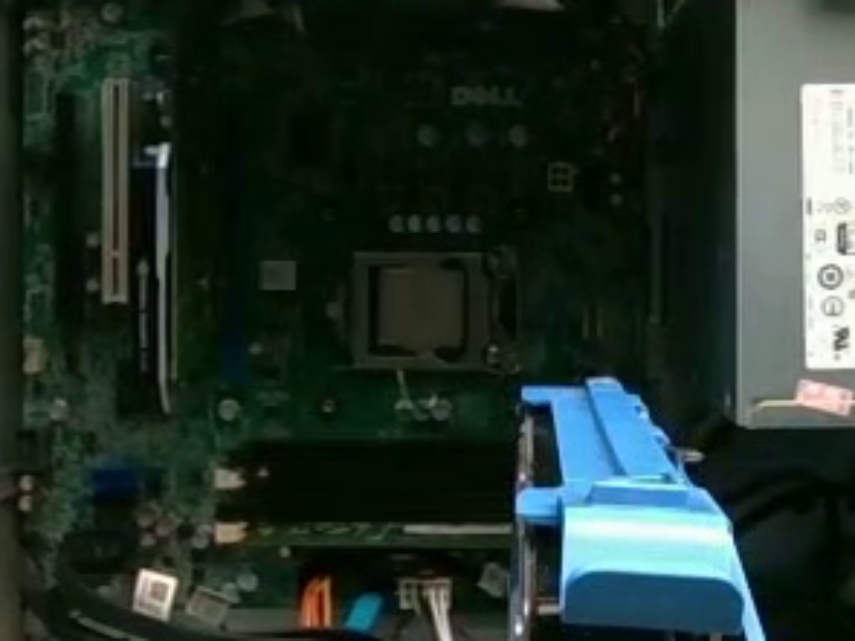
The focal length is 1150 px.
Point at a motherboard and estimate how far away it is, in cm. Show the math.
Pixel: (326, 221)
Edge pixels: (25, 278), (648, 273)
Apparent size = √((648 - 25)² + (278 - 273)²) = 623 px
Real size ≈ 24.2 cm
Depth = focal length · real size / apparent size = 1150 · 24.2 / 623 = 44.7 cm
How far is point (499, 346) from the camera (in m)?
0.446
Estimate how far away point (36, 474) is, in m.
0.436
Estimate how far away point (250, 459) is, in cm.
43.9
